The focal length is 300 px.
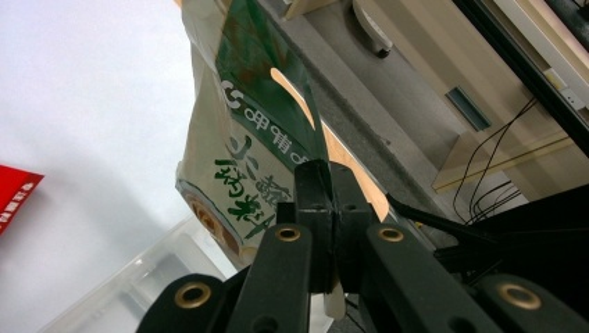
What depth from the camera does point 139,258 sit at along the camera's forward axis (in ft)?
0.914

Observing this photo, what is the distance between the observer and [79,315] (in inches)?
9.55

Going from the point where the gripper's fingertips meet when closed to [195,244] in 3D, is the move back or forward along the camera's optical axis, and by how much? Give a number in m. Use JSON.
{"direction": "forward", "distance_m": 0.194}

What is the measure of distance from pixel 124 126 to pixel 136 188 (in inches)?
2.79

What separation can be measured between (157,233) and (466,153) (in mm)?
1641

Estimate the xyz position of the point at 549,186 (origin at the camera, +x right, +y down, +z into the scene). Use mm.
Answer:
(1024, 82, 1200)

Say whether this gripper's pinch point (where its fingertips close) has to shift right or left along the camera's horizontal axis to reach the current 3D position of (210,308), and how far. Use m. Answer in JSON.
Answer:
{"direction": "left", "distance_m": 0.023}

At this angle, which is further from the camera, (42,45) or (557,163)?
(557,163)

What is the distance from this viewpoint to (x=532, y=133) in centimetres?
113.3

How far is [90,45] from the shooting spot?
0.342 m

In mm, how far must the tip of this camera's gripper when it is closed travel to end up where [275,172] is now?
27

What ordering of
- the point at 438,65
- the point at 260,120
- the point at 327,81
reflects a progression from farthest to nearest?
the point at 327,81 > the point at 438,65 > the point at 260,120

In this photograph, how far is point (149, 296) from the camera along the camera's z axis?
27.1cm

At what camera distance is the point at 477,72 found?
1.153m

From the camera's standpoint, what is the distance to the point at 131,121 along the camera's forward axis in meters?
0.328

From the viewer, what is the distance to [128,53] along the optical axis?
1.180 ft

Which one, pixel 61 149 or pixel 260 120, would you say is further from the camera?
pixel 61 149

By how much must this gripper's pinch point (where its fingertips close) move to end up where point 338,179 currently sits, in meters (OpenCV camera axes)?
(0.005, -0.002, -0.016)

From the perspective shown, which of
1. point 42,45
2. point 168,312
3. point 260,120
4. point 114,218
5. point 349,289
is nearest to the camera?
point 168,312

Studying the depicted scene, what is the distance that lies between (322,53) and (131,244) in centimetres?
146.1

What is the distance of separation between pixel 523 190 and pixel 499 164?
156mm

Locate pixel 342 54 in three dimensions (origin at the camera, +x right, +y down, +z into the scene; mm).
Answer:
(262, -602, 1627)

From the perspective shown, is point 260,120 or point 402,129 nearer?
point 260,120

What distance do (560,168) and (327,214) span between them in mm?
1466

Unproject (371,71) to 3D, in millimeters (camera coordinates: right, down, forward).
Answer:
(435, -530, 1686)

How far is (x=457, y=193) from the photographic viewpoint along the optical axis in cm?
146.0

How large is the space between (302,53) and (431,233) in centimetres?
104.6
